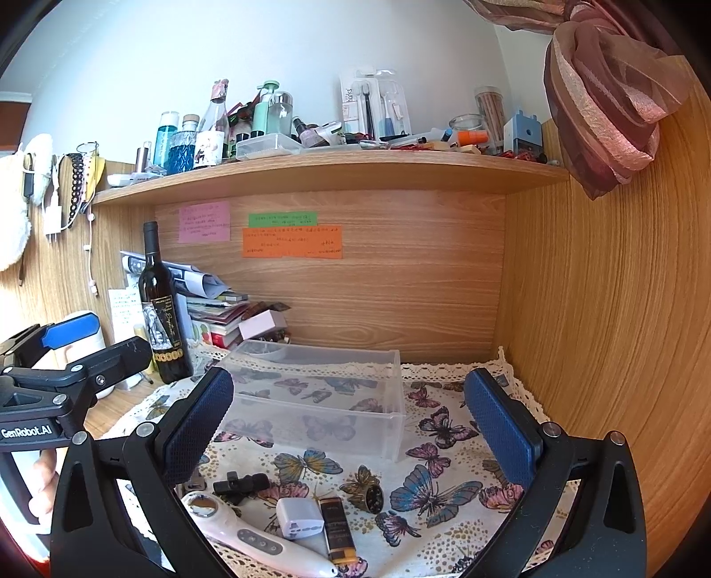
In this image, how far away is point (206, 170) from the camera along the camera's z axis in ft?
0.942

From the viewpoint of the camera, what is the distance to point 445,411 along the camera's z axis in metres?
0.362

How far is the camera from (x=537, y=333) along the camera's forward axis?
33.3 centimetres

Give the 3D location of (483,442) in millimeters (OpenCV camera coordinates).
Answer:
(175, 191, 289)

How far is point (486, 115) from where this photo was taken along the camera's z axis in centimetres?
35.5

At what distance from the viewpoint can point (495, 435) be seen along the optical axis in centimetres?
7.5

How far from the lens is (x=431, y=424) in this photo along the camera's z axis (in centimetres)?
33.8

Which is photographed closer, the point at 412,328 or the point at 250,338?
the point at 250,338

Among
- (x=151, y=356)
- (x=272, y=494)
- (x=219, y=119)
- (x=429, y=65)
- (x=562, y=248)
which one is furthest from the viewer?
(x=429, y=65)

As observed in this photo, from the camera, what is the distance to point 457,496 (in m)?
0.202

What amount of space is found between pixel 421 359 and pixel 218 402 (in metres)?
0.501

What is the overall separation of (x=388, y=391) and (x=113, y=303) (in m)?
0.553

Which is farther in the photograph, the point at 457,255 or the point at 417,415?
the point at 457,255

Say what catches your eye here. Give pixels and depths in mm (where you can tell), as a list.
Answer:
- white plug adapter (299, 518): 170 mm
- small black clip microphone (240, 483): 217 mm
- clear plastic bin (320, 405)
- dark wine bottle (160, 311): 380 mm
- black-and-gold tube (338, 531)
- dark ring (372, 497)

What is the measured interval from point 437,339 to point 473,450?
0.883 feet

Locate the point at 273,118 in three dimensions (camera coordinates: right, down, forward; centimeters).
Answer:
(-12.2, -28.6, 36.9)

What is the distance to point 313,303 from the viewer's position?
0.543 m

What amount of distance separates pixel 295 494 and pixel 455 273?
446 mm
